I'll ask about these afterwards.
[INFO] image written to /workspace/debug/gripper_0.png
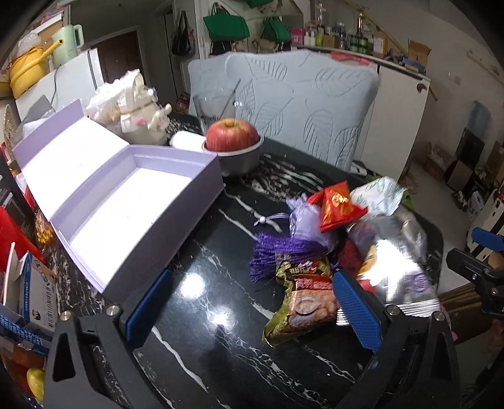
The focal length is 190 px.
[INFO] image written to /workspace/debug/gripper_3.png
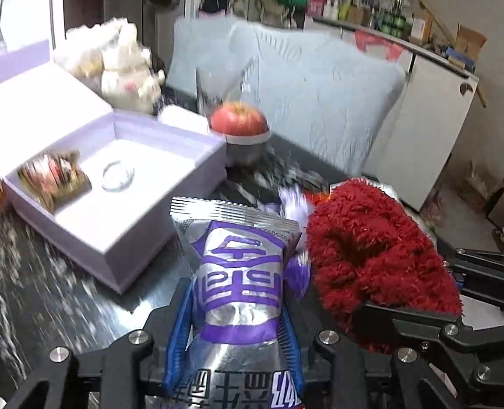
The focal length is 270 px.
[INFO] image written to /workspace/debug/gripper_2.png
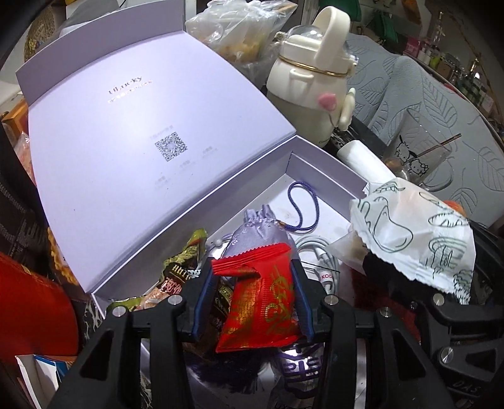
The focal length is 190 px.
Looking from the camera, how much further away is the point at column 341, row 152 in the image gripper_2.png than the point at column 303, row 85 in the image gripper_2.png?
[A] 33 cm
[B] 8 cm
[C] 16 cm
B
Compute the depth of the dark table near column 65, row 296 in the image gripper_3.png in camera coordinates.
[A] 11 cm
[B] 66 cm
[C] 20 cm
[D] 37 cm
C
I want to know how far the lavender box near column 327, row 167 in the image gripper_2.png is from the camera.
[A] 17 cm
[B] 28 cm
A
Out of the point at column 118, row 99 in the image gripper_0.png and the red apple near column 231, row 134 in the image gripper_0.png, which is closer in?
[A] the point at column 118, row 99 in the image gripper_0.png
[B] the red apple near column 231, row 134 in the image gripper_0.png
B
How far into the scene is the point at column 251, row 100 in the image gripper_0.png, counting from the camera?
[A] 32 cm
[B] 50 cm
B
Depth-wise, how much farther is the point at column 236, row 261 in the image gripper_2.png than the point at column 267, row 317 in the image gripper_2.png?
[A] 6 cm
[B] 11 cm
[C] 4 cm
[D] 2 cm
D
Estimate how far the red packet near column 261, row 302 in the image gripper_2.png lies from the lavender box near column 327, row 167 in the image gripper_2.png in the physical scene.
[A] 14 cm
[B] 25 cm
A
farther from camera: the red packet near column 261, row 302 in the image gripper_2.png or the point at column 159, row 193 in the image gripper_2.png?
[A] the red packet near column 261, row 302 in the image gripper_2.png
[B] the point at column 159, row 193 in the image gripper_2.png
B
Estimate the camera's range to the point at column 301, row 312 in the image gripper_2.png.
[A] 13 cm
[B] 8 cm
B
